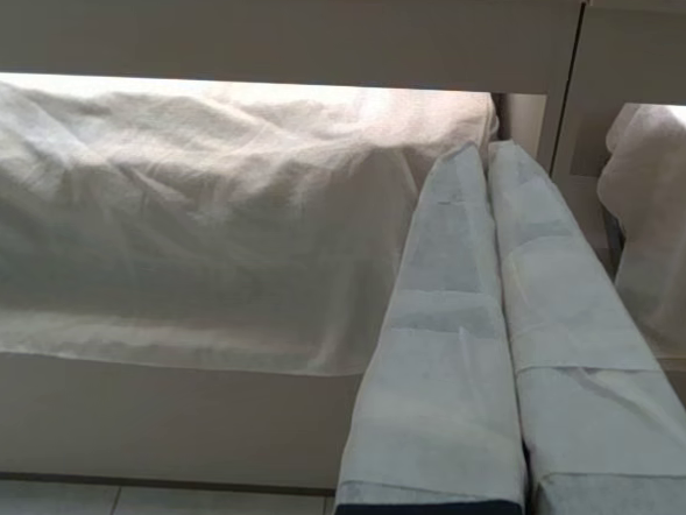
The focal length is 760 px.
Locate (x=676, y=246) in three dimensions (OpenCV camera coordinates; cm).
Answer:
(38.9, -1.3, 85.2)

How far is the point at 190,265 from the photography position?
36.71 inches

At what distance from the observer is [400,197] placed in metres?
0.843

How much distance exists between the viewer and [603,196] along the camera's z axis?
0.927 m

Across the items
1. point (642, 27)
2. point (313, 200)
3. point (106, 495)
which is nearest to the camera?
point (642, 27)

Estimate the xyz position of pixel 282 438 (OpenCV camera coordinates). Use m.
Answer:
(-0.081, 0.251, 1.090)

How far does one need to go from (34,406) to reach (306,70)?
696 mm

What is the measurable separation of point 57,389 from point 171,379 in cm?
16.3

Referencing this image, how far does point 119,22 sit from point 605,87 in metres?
0.388

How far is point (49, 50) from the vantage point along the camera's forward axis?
24.60 inches

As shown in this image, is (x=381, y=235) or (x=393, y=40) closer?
(x=393, y=40)

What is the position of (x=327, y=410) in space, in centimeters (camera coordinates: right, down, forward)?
(-1.7, 19.9, 101.7)

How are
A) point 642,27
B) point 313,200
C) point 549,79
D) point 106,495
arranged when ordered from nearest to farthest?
point 642,27 < point 549,79 < point 313,200 < point 106,495

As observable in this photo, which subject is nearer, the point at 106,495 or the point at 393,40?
the point at 393,40

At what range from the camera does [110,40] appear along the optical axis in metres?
0.609

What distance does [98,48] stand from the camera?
2.022 ft

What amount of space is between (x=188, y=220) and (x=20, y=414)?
413 mm

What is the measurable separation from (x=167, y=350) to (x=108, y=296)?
0.329 ft

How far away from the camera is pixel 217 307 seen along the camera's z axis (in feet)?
3.113

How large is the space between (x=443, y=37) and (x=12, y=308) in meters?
0.669

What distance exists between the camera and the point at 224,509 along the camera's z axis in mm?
1226

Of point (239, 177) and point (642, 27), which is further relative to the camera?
point (239, 177)

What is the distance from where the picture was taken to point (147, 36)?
1.976ft
